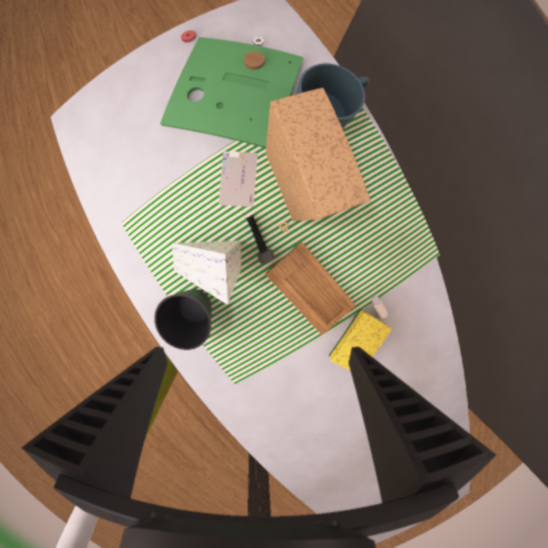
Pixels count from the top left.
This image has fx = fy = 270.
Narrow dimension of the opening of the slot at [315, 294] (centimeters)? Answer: 4
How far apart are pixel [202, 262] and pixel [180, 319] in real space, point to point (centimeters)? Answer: 17
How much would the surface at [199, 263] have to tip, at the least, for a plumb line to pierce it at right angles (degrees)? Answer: 60
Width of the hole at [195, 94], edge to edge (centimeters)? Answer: 3
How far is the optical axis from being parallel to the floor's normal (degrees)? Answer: 11
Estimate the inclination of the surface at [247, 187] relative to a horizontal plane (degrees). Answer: 0
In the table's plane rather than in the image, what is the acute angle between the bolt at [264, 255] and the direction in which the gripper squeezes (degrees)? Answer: 68
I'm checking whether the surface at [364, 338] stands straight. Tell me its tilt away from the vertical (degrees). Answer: 90
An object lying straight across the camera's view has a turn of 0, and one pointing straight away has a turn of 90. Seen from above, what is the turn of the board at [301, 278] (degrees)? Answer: 48
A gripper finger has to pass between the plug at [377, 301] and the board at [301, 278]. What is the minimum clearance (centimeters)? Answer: 3
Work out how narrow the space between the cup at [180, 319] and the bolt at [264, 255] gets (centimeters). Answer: 10
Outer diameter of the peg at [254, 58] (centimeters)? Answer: 3
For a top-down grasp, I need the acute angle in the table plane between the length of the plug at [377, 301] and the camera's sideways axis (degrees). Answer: 54
